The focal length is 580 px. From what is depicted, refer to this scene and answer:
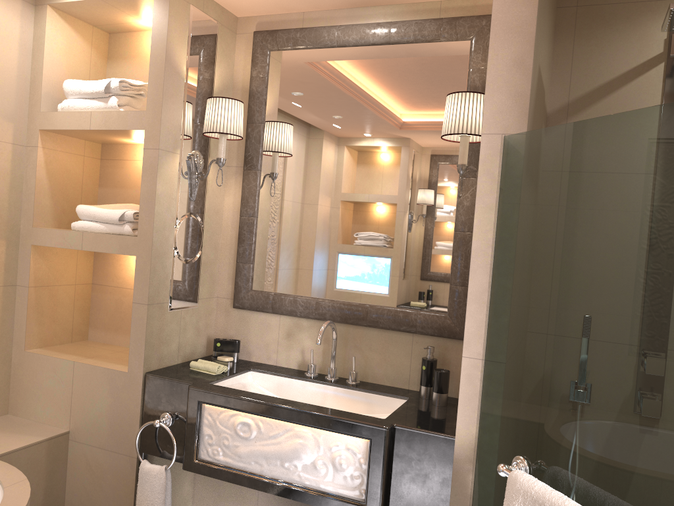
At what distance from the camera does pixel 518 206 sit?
11.9 feet

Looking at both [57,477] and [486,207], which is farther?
[57,477]

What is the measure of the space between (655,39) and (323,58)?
4.35 ft

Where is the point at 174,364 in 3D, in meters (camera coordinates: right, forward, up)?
(-0.72, 2.60, -0.49)

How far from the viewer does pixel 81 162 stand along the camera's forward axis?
9.47 feet

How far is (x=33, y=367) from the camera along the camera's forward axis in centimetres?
265

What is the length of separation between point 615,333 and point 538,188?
3.35 feet

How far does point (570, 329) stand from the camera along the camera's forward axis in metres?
3.55

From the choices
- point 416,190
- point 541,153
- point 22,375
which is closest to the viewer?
point 416,190

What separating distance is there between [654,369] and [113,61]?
345 centimetres

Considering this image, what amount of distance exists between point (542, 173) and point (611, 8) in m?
1.73

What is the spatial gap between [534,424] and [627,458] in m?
0.53

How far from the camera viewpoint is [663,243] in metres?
3.64

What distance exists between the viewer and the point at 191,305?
2666 millimetres

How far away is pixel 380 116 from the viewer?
2.53 metres

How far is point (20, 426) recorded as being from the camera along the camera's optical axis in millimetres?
2564

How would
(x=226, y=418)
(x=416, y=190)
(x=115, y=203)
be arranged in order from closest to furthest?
(x=226, y=418)
(x=416, y=190)
(x=115, y=203)

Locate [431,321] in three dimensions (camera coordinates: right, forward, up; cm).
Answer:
(39, 241, -28)

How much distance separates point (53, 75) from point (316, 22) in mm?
1237

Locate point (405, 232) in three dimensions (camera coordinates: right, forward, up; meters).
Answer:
(0.29, 2.48, 0.09)

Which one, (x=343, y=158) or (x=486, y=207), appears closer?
(x=486, y=207)

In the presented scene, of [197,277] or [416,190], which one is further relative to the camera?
[197,277]

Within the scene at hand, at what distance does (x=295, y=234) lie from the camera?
8.79ft
